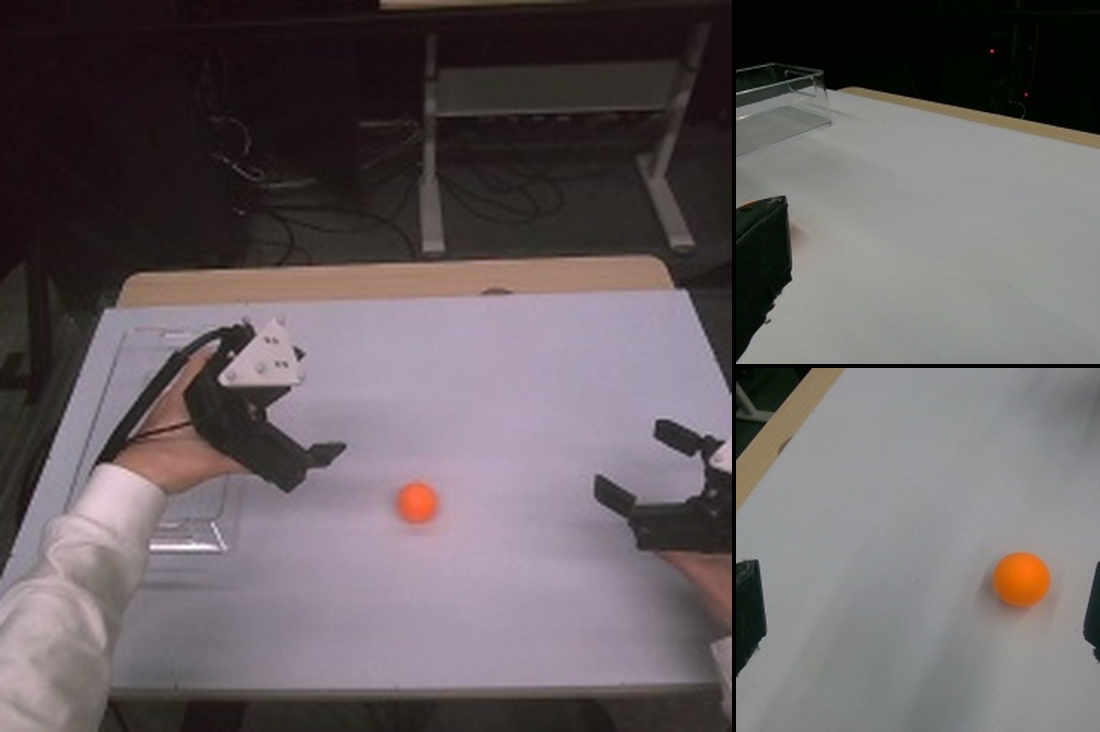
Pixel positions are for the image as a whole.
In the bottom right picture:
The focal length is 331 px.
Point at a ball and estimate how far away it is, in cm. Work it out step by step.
Pixel: (1020, 577)
Opposite edges: (993, 579), (1050, 579)
Size in pixels = 1050 - 993 = 57 px
Actual size ~ 3.9 cm
Depth = focal length * actual size / size in pixels = 331 * 3.9 / 57 = 22.6 cm
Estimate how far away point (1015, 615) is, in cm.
25.3
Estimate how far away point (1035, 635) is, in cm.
24.3
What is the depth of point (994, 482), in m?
0.322
